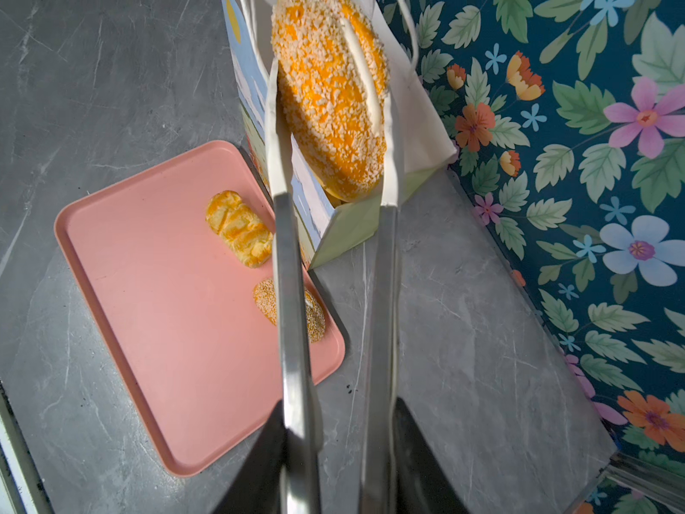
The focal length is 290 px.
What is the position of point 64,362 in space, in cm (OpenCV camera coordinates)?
(-36.3, 12.8, 37.3)

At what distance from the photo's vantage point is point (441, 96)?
0.511m

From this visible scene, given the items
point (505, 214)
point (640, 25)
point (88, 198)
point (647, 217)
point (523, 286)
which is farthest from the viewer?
point (523, 286)

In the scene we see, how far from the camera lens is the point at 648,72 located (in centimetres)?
28.9

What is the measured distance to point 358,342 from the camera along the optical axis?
45.3cm

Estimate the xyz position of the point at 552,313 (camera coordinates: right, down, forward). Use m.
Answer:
(0.368, 0.092, 0.517)

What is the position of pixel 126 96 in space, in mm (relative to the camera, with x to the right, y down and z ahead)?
(-349, -243, 451)

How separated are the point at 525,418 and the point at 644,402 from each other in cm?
16.7

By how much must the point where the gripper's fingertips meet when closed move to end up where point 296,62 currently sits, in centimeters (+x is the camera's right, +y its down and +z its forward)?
(-1.7, -12.5, 2.4)

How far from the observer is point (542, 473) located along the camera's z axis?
0.470m

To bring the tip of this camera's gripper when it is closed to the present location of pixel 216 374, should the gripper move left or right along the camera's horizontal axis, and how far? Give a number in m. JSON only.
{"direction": "left", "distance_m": 0.171}

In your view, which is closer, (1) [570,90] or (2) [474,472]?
(1) [570,90]

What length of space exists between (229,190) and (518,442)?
592 mm

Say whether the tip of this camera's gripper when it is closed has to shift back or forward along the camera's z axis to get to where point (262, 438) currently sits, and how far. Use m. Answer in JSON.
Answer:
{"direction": "back", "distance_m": 0.028}

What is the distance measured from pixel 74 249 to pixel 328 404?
41.4cm

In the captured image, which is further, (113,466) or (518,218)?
(518,218)

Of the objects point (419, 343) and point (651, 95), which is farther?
point (419, 343)

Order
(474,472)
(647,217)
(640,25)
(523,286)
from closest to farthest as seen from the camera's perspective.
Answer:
(640,25), (647,217), (474,472), (523,286)

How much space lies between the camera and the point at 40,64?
0.435 meters

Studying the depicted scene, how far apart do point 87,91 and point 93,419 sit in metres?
0.453

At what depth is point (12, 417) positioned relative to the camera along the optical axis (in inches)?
14.18

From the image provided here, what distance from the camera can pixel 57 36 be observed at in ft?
1.468

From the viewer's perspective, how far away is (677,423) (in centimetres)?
42.1

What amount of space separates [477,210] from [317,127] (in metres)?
0.504

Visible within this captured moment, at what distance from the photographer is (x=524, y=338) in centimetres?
50.7

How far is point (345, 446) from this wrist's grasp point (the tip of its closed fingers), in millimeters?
384

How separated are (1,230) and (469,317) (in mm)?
700
